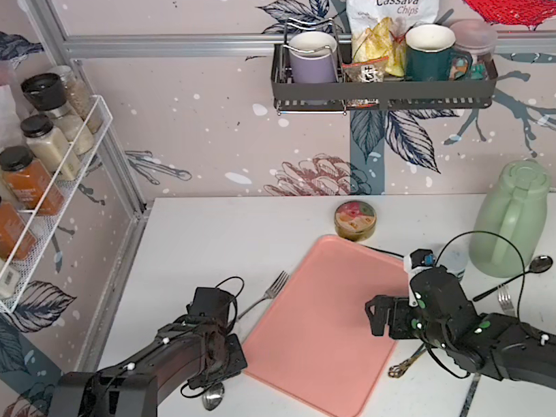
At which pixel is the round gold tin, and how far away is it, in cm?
(356, 220), 115.2 cm
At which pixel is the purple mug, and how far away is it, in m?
(313, 56), 0.821 m
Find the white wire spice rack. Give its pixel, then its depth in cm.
(105, 112), 93.5 cm
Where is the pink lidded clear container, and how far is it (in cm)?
(480, 43), 85.1 cm
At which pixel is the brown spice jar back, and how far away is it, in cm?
(78, 94), 86.3 cm
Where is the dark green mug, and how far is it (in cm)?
(432, 52), 80.9 cm
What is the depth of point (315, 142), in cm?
117.4
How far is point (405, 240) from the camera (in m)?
1.15
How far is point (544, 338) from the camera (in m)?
0.59
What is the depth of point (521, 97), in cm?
110.4
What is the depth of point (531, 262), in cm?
109.2
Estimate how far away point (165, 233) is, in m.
1.20
